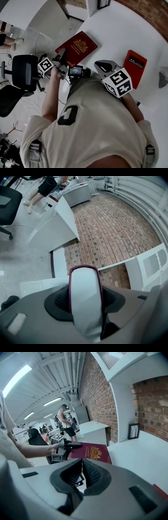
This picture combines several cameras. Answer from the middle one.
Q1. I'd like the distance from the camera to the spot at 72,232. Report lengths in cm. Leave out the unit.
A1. 64.4

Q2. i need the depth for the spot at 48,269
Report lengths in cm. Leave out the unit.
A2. 82.9

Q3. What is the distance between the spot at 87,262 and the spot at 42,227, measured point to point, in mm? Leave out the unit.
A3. 766

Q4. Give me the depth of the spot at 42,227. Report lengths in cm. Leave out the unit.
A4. 41.1

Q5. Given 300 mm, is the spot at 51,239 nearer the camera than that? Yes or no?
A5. no

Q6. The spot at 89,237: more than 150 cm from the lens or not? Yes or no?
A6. no

